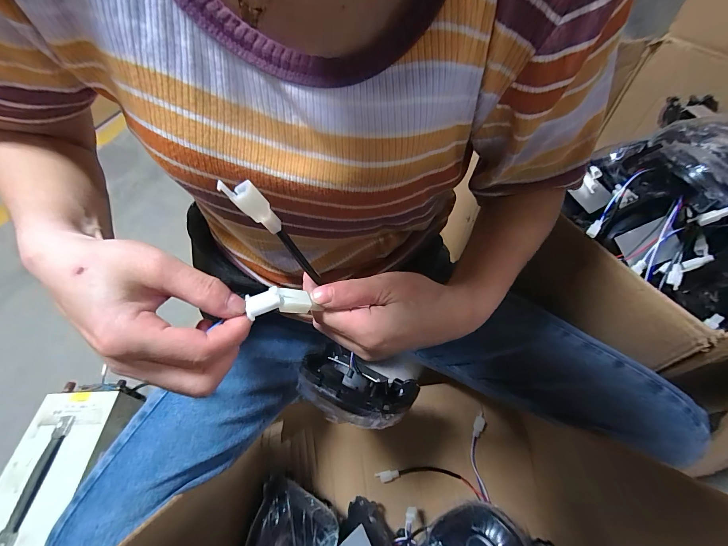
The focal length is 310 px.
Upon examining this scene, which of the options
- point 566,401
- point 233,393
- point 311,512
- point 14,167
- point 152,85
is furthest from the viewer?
point 311,512

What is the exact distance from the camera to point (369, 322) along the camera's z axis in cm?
19.2

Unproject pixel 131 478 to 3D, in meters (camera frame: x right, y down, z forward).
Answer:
(-0.209, 0.185, 0.279)

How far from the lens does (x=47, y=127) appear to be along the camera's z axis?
0.249 metres

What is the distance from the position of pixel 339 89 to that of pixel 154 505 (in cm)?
37.5

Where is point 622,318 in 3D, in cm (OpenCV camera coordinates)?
(28.6, 5.1, 34.1)

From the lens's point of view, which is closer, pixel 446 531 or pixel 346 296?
pixel 346 296

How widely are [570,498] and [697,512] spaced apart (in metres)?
0.198

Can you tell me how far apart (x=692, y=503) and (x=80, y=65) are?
517 millimetres

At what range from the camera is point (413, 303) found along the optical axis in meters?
0.195

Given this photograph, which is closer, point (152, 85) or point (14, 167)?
point (152, 85)

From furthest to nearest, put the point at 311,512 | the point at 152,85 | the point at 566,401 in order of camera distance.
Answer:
the point at 311,512 > the point at 566,401 > the point at 152,85

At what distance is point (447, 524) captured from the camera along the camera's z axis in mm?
434

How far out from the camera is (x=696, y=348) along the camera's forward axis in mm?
282

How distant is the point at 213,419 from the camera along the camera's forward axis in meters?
0.331

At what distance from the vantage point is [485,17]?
160 millimetres

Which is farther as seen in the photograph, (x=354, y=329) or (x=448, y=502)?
(x=448, y=502)

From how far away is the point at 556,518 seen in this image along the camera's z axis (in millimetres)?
425

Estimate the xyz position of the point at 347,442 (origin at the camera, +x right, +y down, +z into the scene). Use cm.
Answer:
(-2.7, 27.5, 50.2)

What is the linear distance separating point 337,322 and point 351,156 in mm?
102

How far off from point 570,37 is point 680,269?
449 millimetres

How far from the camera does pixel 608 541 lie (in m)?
0.333

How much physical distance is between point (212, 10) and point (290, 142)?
69 millimetres
